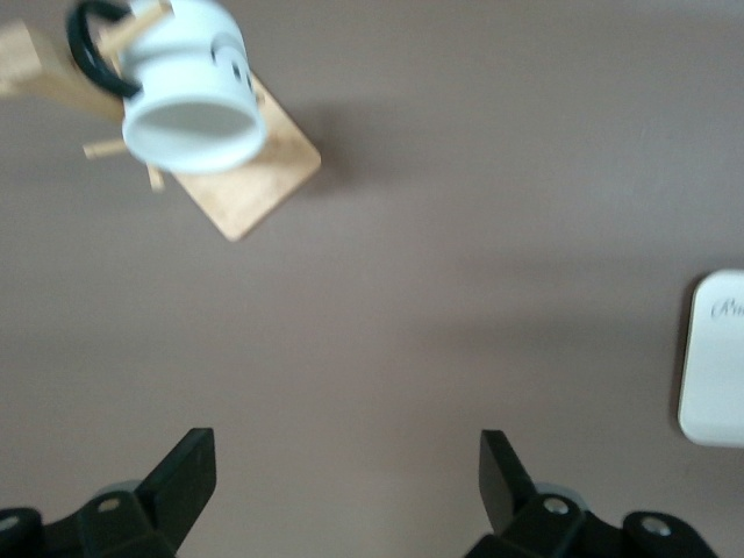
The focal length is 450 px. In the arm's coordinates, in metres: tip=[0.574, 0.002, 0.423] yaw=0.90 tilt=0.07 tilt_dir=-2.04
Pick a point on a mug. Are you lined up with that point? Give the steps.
Mug: at (192, 116)
Going straight down, the gripper lands at: (391, 298)
Offset right in the image: about -0.138 m
Offset up in the image: about 0.172 m
Image right, in the arm's axes = (cos(yaw), sin(yaw)) = (cos(0.90), sin(0.90)) = (0.622, 0.783)
Image up, in the arm's axes = (-sin(yaw), cos(yaw)) = (-0.783, 0.622)
Move = offset right * image right + offset up * image up = -0.138 * (0.622, 0.783) + 0.172 * (-0.783, 0.622) = (-0.221, -0.001) m
New position = tip + move = (0.574, 0.002) + (-0.221, -0.001) = (0.353, 0.001) m
Length of the move = sqrt((-0.221)^2 + (-0.001)^2) = 0.221 m
Lined up (within 0.02 m)? 0.221 >= 0.02, so no
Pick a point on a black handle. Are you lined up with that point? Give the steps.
Black handle: at (86, 55)
Going straight down, the gripper lands at: (391, 298)
Offset right in the image: about -0.161 m
Offset up in the image: about 0.187 m
Image right, in the arm's axes = (cos(yaw), sin(yaw)) = (cos(0.90), sin(0.90)) = (0.622, 0.783)
Image up, in the arm's axes = (-sin(yaw), cos(yaw)) = (-0.783, 0.622)
Move = offset right * image right + offset up * image up = -0.161 * (0.622, 0.783) + 0.187 * (-0.783, 0.622) = (-0.247, -0.010) m
New position = tip + move = (0.574, 0.002) + (-0.247, -0.010) = (0.327, -0.008) m
Length of the move = sqrt((-0.247)^2 + (-0.010)^2) = 0.247 m
Lined up (within 0.02 m)? 0.247 >= 0.02, so no
